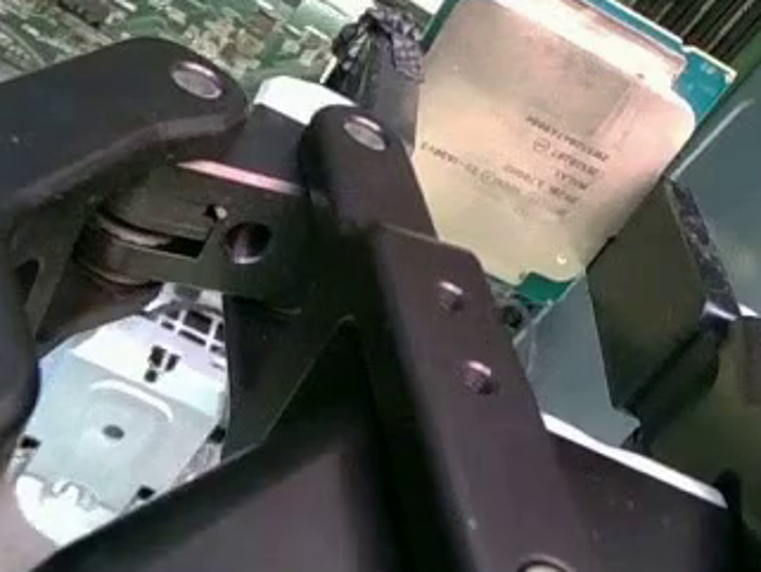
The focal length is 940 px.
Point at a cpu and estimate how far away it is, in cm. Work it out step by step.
Pixel: (555, 131)
Opposite edges: (423, 65), (644, 195)
Size in the image = sqrt((644 - 423)^2 + (195 - 65)^2) = 256 px
Physical size ≈ 4.3 cm
Depth = focal length * physical size / size in the image = 940 * 4.3 / 256 = 15.8 cm
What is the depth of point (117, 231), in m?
0.102
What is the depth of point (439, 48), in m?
0.141
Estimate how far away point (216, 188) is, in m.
0.103
